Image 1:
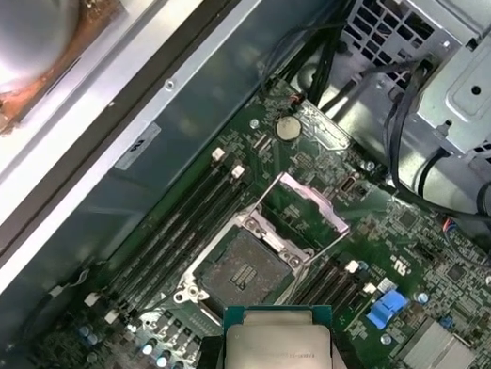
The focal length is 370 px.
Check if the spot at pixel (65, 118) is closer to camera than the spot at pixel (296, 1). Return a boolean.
False
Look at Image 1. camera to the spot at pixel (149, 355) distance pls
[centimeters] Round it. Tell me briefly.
Close to 29 centimeters.
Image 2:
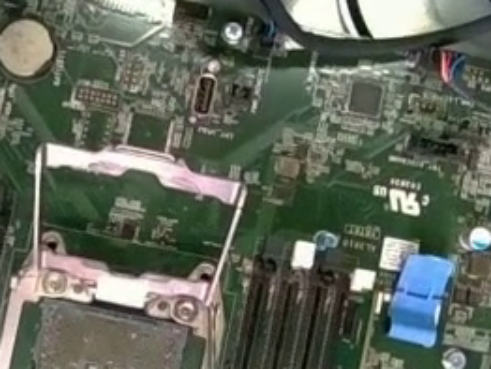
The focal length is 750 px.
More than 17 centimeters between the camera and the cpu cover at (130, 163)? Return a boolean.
True
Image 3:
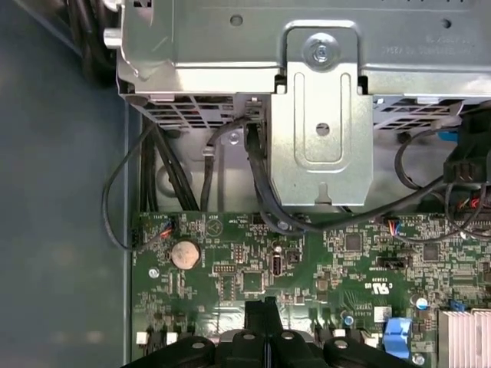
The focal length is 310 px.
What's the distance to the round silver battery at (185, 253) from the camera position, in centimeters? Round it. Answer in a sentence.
I'd say 22 centimeters.
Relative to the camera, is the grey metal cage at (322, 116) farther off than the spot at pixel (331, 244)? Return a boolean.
False
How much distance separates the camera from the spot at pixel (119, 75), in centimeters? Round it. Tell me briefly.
Roughly 14 centimeters.
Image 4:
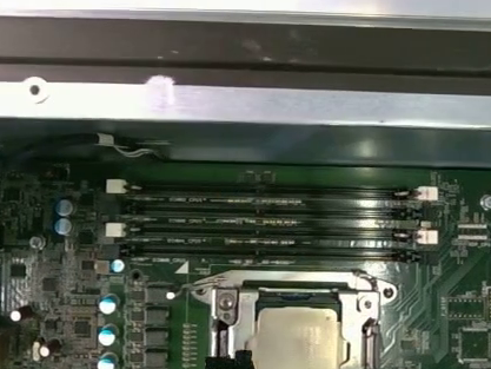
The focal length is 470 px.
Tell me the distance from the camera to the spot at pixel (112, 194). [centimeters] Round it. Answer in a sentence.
Its depth is about 21 centimeters.
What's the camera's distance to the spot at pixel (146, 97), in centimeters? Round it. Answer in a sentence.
I'd say 8 centimeters.
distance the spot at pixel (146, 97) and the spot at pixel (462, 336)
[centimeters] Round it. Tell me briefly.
roughly 22 centimeters
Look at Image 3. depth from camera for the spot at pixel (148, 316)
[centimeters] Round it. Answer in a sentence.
I'd estimate 22 centimeters.
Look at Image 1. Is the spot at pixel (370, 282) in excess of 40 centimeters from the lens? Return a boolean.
False
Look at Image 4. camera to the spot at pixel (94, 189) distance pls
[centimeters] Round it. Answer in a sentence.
It's about 23 centimeters away.
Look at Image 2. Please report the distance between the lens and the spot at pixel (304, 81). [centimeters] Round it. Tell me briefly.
27 centimeters or so.
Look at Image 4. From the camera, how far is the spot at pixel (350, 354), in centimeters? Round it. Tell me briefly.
23 centimeters or so.
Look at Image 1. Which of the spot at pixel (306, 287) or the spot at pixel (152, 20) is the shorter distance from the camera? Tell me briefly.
The spot at pixel (306, 287), by the look of it.
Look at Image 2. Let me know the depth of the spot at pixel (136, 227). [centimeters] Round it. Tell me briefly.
Approximately 26 centimeters.
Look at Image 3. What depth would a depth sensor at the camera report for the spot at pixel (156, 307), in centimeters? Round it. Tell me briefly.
Maybe 22 centimeters.
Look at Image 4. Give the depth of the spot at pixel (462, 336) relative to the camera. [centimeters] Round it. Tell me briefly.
24 centimeters or so.
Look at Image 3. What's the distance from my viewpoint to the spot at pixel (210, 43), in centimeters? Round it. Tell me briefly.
14 centimeters, roughly.
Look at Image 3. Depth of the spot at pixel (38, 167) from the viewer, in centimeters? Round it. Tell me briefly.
13 centimeters from the camera.
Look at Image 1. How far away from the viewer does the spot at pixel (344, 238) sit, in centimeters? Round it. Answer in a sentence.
I'd estimate 30 centimeters.
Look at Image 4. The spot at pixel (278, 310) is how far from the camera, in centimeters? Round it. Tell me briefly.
23 centimeters or so.
